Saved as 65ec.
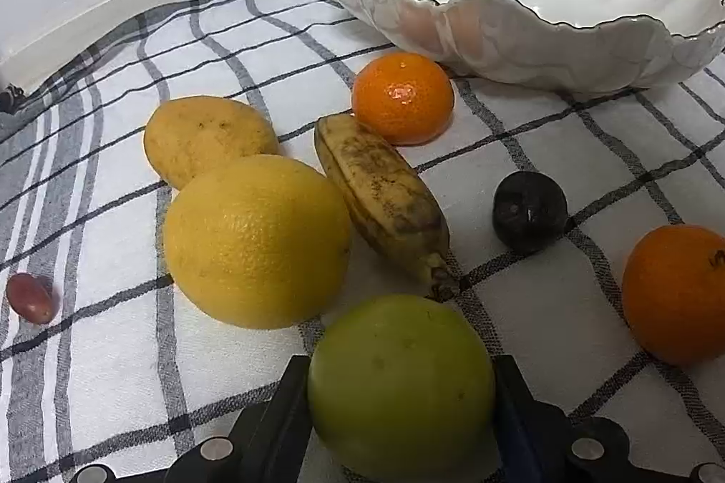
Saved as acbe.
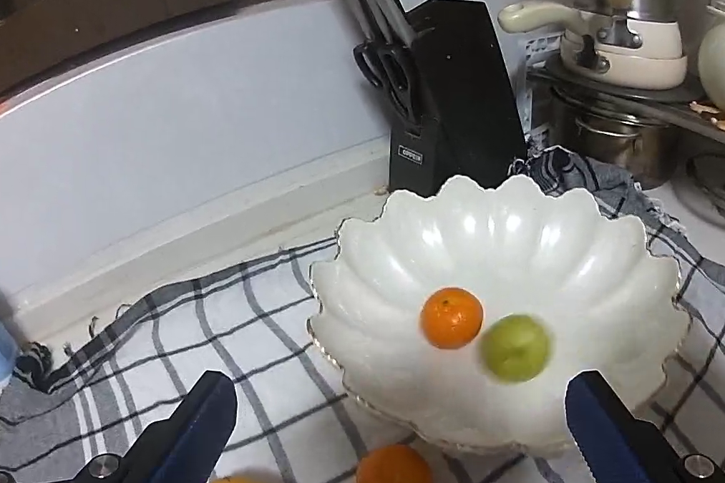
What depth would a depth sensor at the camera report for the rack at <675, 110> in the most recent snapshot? Roughly 0.414 m.
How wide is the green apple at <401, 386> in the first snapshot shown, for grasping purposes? About 0.043 m, judging by the image.
